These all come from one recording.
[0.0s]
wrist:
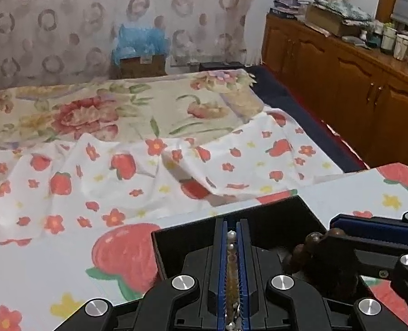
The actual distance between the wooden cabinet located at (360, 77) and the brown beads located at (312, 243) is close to 147.8 centimetres.
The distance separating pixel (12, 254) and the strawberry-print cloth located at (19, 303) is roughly 5.6 centimetres.
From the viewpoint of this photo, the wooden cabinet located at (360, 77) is 128.6 centimetres away.
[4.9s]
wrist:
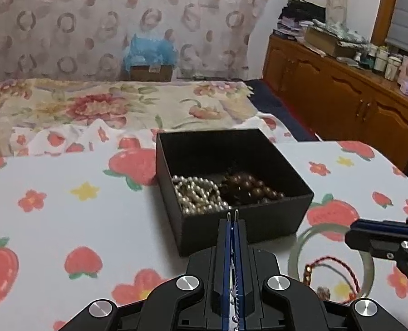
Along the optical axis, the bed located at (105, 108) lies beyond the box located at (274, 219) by 84.7 centimetres.
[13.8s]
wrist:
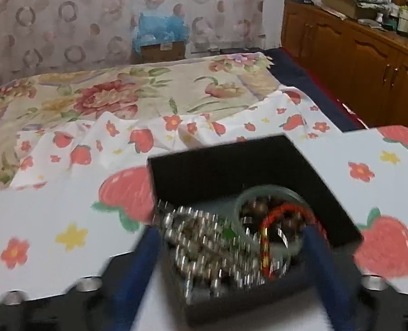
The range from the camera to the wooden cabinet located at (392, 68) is 113.2 centimetres.
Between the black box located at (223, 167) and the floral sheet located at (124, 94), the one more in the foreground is the black box.
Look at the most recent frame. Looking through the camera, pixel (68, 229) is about 23.9 centimetres away.
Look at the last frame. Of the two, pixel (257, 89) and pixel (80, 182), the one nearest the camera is pixel (80, 182).
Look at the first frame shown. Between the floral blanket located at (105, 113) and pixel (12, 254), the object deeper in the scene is the floral blanket located at (105, 113).
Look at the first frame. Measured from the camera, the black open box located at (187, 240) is 20.7 centimetres away.
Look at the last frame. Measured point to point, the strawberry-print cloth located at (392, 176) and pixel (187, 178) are 24.8 centimetres apart.
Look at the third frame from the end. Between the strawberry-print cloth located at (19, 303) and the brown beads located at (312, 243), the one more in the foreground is the brown beads.
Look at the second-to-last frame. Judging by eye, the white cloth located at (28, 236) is 23.1 centimetres from the camera.
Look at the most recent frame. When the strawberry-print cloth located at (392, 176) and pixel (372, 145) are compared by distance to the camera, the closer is the strawberry-print cloth located at (392, 176).
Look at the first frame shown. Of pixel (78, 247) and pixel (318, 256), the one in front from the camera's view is pixel (318, 256).
